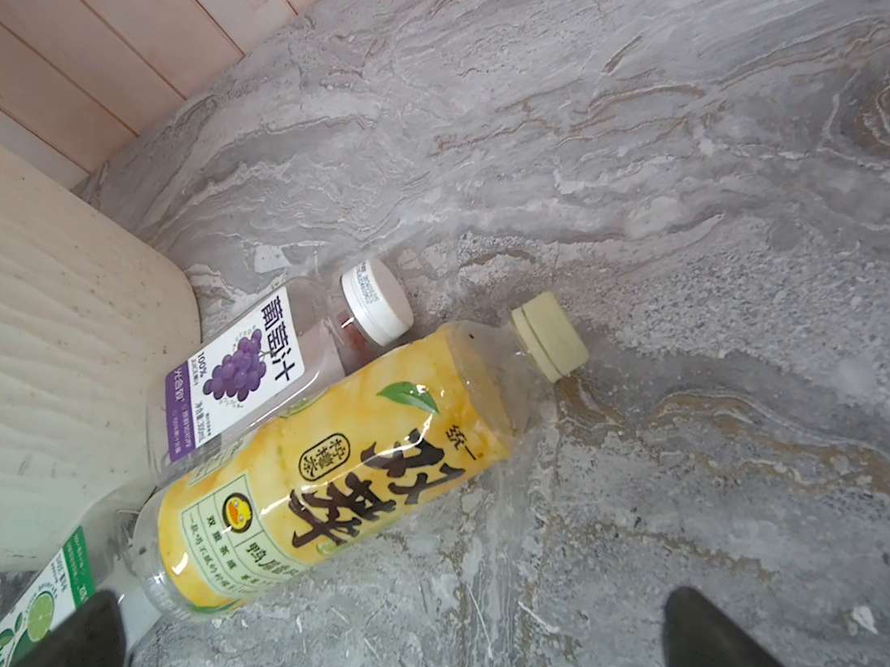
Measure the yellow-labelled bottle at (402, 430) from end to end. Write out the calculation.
Physical span ≈ 21.0 cm
Opposite edges: (139, 580), (576, 333)
Span in the image = √((576 − 139)² + (580 − 333)²) = 502 px
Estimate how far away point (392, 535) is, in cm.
25.3
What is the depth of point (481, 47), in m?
0.336
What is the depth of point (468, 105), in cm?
32.5
